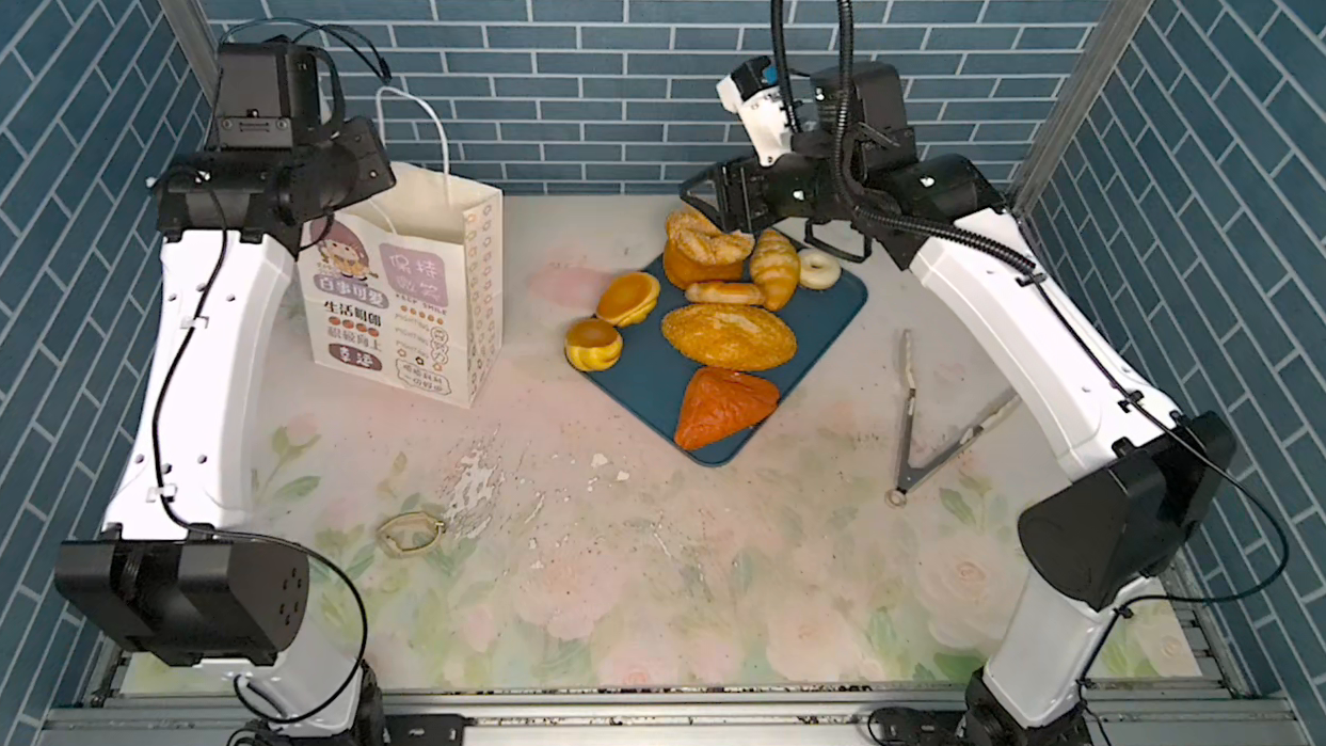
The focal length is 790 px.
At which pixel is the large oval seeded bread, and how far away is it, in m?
(697, 335), 1.019 m
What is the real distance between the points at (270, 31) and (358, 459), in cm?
58.1
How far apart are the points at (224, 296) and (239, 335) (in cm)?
2.5
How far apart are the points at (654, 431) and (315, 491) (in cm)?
41.3
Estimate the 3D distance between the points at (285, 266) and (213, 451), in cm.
12.3
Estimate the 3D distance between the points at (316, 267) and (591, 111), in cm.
46.5
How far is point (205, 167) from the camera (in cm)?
49.4
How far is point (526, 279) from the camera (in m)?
1.168
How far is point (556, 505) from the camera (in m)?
0.923
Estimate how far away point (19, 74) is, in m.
0.755
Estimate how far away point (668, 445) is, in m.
0.969
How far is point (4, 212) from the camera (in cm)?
72.7
